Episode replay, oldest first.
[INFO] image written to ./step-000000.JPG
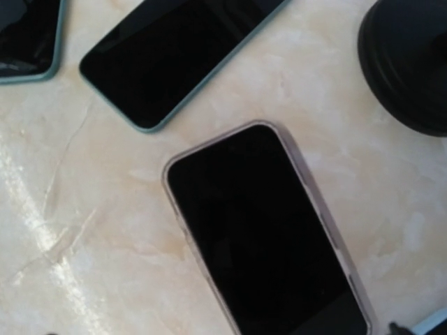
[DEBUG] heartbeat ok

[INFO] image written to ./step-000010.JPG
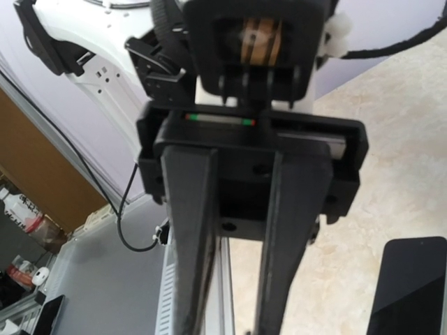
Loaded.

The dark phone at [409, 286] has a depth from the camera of 12.5 inches.
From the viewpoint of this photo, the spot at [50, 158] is 59.4 inches away.
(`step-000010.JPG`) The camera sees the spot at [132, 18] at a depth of 11.2 inches.
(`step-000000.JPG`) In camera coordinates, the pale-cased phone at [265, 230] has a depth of 7.8 inches.
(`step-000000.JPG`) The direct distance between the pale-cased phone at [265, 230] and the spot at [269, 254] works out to 0.6 inches.
